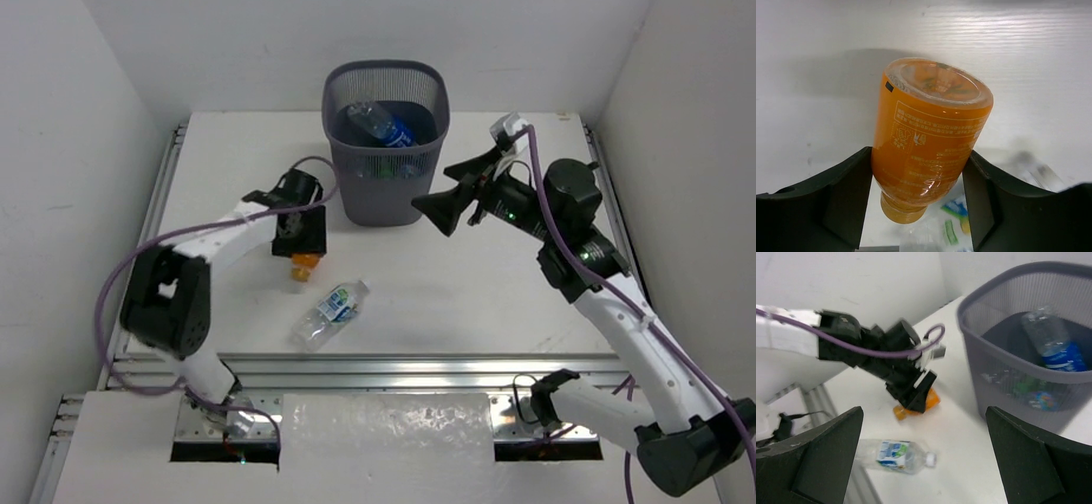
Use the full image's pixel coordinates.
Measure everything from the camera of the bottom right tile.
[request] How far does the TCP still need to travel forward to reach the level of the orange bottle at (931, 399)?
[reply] That'd be 23.5 cm.
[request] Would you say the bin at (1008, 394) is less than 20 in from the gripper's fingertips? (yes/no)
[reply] yes
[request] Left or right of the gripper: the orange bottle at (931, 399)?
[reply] That's right.
